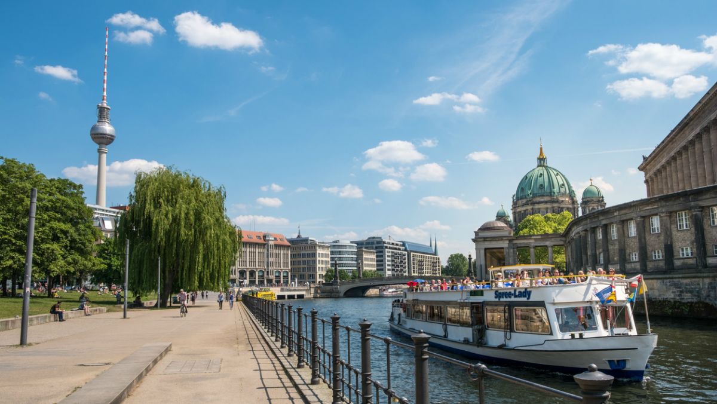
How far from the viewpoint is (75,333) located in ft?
81.4

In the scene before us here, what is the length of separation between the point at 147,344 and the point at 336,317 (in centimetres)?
1023

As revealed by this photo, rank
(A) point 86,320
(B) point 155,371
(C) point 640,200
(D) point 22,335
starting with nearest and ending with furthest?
(B) point 155,371, (D) point 22,335, (A) point 86,320, (C) point 640,200

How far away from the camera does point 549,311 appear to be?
21.7 metres

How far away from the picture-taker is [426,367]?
6.16 m

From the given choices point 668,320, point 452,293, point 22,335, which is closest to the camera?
point 22,335

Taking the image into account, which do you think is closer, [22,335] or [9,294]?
[22,335]

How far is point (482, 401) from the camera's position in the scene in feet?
16.9

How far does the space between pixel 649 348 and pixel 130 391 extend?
55.8 feet

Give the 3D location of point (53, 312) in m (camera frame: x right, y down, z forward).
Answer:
(-17.47, 6.31, 32.84)

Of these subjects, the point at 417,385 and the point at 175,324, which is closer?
the point at 417,385

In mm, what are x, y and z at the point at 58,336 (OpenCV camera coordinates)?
(-12049, 5407, 23016)

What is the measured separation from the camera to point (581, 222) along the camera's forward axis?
7000cm

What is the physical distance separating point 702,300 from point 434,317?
25.8 m

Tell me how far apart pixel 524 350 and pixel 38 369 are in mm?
16777

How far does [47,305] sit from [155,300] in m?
21.6

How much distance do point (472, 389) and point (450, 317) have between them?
9673 mm

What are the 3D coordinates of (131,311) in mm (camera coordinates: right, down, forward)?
(-18087, 8675, 45625)

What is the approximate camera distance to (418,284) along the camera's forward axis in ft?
122

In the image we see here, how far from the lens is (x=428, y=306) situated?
1303 inches

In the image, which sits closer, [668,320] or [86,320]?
[86,320]

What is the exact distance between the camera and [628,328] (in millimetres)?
21984

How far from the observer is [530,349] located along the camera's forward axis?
73.1ft
